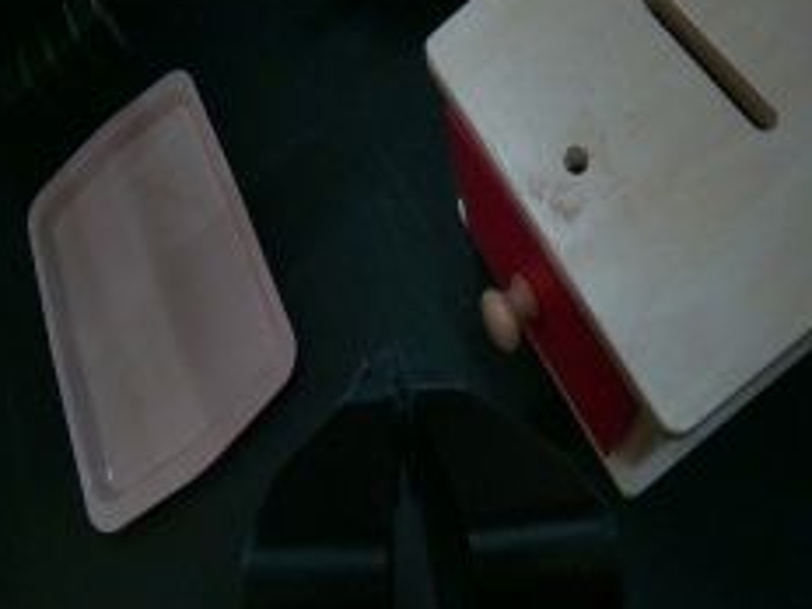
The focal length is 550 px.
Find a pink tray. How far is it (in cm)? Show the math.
Position in the image: (169, 330)
Edge pixels: (84, 145), (205, 462)
Size in the image = √((205 − 84)² + (462 − 145)²) = 339 px
Actual size ≈ 21.2 cm
Distance from the camera = focal length × actual size / size in the image = 550 × 21.2 / 339 = 34.4 cm
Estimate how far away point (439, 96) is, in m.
0.335
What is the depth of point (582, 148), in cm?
19.1
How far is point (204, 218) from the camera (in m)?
0.358
